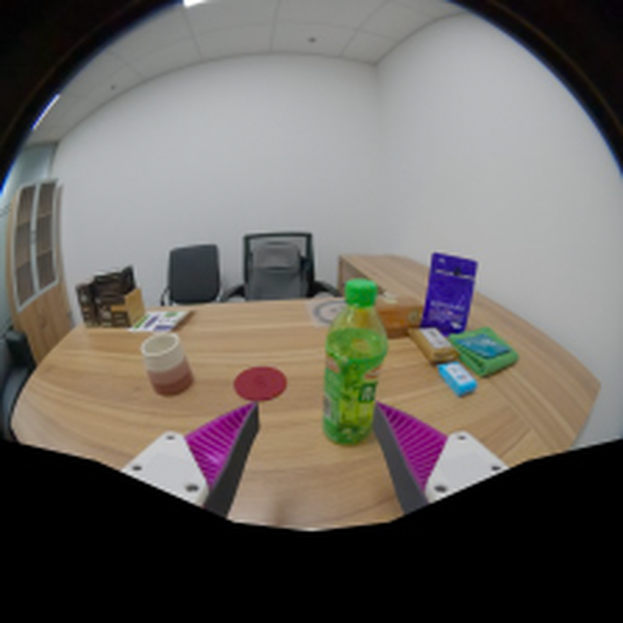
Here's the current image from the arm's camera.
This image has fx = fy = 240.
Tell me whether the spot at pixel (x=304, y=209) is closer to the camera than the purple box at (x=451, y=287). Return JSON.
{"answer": false}

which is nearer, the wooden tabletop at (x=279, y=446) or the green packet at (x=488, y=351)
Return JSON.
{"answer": "wooden tabletop"}

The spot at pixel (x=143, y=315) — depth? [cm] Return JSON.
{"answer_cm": 61.5}

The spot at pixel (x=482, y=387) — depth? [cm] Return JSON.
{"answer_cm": 34.5}

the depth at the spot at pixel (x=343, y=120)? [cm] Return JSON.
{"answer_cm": 139.4}

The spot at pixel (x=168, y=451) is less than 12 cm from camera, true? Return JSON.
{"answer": true}

